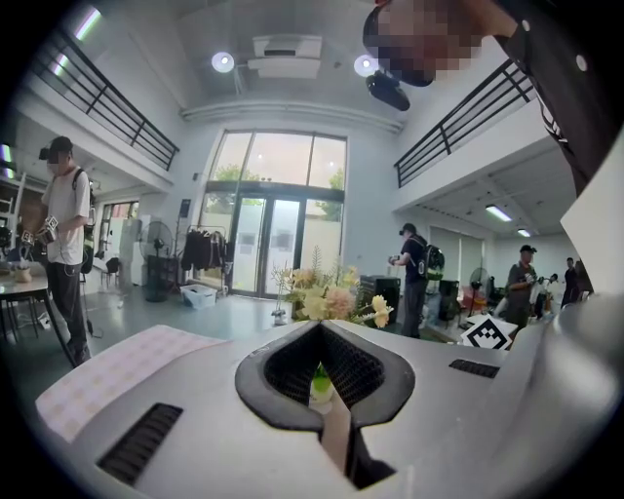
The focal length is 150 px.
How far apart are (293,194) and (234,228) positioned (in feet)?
5.06

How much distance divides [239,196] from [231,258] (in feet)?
4.71

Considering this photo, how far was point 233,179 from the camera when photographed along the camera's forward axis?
10.180ft

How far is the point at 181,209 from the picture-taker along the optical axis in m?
2.67

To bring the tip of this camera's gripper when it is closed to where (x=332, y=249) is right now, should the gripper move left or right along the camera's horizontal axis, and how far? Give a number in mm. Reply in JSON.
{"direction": "right", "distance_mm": 364}

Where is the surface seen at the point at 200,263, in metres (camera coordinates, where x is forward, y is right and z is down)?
(2.439, -2.258, 0.299)

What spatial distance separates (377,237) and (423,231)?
1342 mm

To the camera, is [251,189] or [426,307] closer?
[426,307]

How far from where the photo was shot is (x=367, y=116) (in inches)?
110.69

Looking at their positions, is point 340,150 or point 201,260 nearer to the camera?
point 201,260

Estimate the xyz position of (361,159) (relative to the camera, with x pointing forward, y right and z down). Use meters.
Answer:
(3.241, 1.101, -2.196)

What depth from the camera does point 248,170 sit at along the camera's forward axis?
314.8 centimetres

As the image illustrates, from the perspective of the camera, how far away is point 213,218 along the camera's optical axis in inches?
119.31

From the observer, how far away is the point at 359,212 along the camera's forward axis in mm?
3178

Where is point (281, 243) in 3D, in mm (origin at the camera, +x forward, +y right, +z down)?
(3164, -766, -112)

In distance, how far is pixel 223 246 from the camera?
275.9 centimetres

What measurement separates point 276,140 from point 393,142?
124.23 inches

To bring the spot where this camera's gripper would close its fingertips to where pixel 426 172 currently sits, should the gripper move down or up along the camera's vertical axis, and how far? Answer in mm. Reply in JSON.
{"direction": "up", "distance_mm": 1419}

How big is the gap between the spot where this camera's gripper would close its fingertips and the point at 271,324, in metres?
2.29

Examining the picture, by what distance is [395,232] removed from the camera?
3.20 m

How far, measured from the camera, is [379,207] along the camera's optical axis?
126.09 inches

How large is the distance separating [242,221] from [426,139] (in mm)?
4261

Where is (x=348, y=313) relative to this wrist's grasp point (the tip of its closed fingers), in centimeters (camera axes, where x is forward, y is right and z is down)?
(16.7, 5.6, 7.6)

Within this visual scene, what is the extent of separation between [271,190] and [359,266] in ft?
8.48
